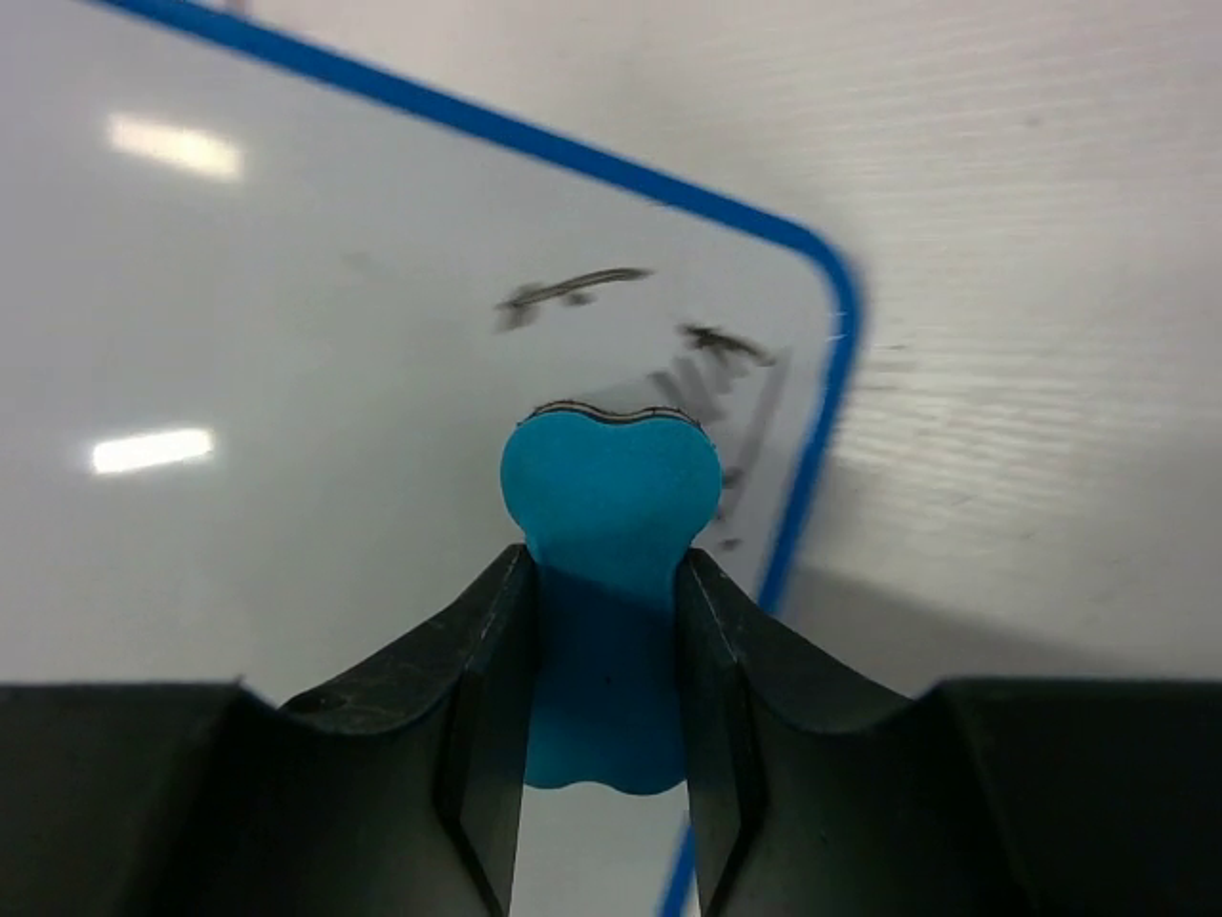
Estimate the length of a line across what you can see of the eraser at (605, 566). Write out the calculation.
True span ~ 6.8 cm
Edge pixels: (593, 781), (615, 415)
Apparent span = sqrt((615 - 593)**2 + (781 - 415)**2) = 367 px
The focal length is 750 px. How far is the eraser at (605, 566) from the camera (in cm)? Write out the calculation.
Depth = focal length * true span / apparent span = 750 * 6.8 / 367 = 13.9 cm
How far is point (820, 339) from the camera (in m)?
0.166
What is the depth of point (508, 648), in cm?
10.1
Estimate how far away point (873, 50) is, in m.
0.163
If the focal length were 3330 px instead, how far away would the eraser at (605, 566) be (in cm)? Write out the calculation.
Depth = focal length * true span / apparent span = 3330 * 6.8 / 367 = 61.7 cm
